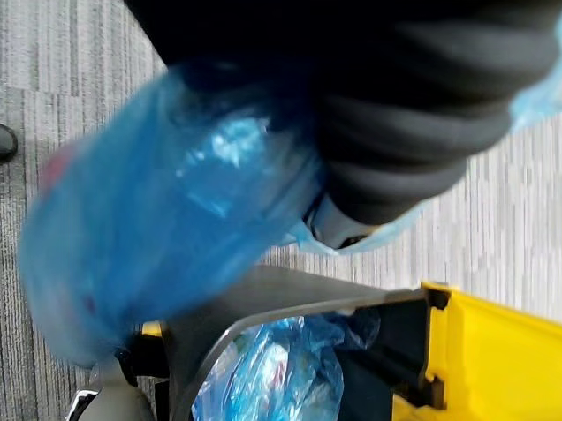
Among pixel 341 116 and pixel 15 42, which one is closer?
pixel 341 116

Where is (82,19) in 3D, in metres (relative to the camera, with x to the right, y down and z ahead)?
(-0.366, -0.353, 0.509)

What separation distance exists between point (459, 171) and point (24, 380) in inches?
27.26

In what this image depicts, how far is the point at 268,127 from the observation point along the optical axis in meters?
0.077

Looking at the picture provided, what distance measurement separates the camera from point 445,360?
30.8 centimetres

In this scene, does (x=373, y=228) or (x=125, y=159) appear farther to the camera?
(x=125, y=159)

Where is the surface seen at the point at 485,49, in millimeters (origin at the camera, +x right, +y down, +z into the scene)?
(34, -27, 43)

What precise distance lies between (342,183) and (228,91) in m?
0.040

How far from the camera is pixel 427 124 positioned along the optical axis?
0.055m

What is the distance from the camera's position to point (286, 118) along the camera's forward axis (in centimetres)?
7.6

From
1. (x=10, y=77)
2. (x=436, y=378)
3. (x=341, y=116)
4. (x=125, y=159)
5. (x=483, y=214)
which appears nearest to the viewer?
(x=341, y=116)

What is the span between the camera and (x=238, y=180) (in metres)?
0.090

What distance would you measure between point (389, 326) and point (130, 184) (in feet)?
1.183

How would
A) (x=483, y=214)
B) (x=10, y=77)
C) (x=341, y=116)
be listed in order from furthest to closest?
1. (x=483, y=214)
2. (x=10, y=77)
3. (x=341, y=116)

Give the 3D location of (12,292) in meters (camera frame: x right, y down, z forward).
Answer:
(-0.455, 0.140, 0.457)

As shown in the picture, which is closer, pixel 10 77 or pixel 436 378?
pixel 436 378

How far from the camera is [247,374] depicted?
0.329 metres

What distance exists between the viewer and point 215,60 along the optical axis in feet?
0.225

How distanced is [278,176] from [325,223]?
24mm

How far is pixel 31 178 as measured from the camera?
471 millimetres

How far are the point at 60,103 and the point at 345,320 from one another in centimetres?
61.7

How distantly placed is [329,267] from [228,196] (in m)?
0.694

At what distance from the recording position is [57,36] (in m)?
0.492
